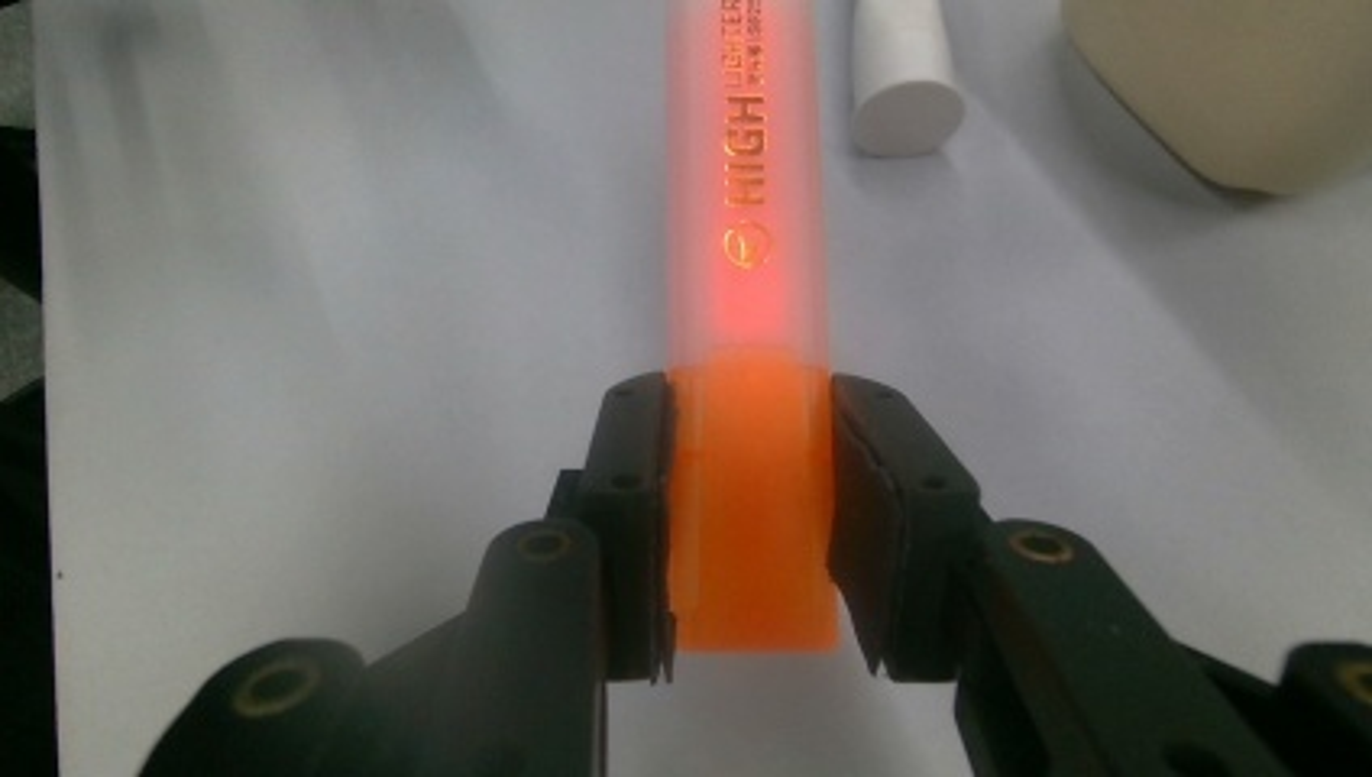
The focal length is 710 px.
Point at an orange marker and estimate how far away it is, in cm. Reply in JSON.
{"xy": [755, 603], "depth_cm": 8.2}
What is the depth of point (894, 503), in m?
0.070
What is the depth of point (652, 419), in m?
0.082
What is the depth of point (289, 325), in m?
0.197
